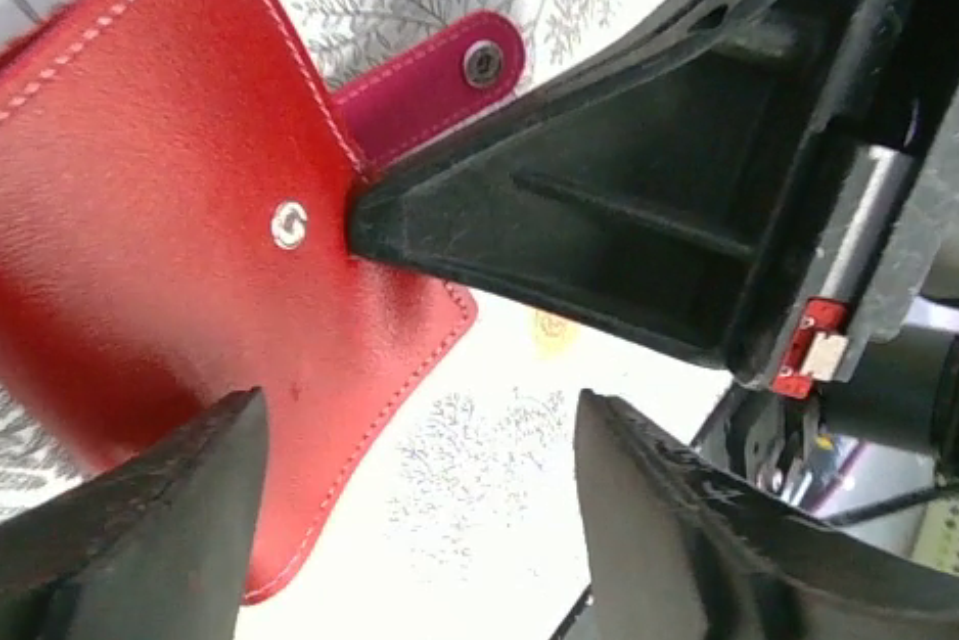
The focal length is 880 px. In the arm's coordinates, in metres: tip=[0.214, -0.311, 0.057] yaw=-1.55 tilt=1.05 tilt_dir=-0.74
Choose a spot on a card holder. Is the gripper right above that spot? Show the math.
Card holder: at (105, 197)
Where the gripper would land: (300, 380)
Gap right in the picture ≈ -0.040 m
Gap up in the picture ≈ 0.037 m
Picture right, in the arm's axes = (cos(yaw), sin(yaw)) = (cos(-1.55), sin(-1.55)) = (0.021, -1.000)
Picture up, in the arm's axes = (-sin(yaw), cos(yaw)) = (1.000, 0.021)
Move = gap right × picture right + gap up × picture up = -0.040 × (0.021, -1.000) + 0.037 × (1.000, 0.021) = (0.036, 0.041) m
New position = tip + move = (0.214, -0.311) + (0.036, 0.041) = (0.250, -0.270) m
Length of the move = √(0.036² + 0.041²) = 0.055 m
Lined up (within 0.02 m)? 0.055 ≥ 0.02, so no
